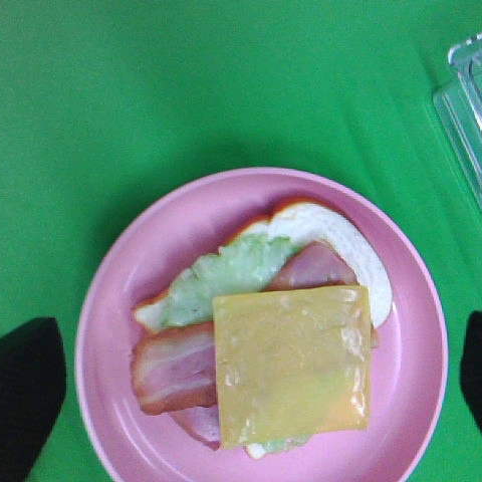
Right now, the pink plate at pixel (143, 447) is 0.192 m from the gripper tips.
In the camera picture, the jaws need to travel toward the green cloth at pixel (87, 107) by going up.
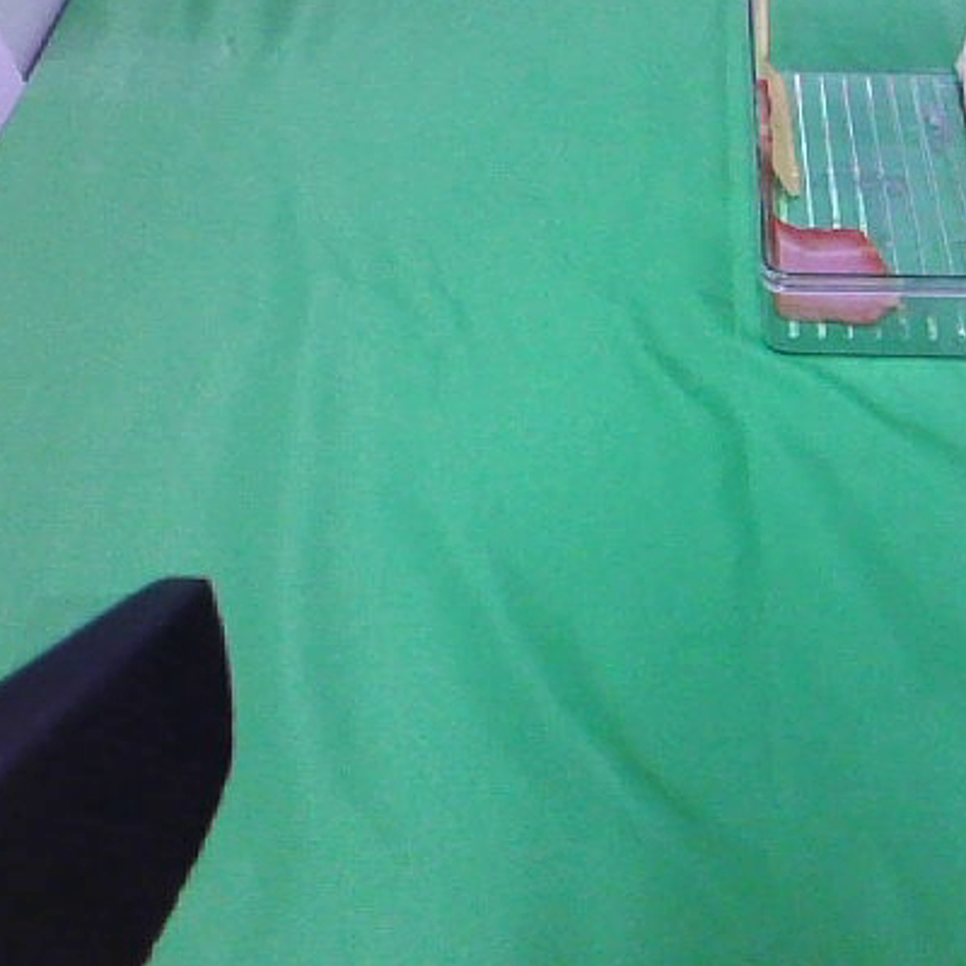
Right now, the green cloth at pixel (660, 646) is 0.271 m from the gripper tips.
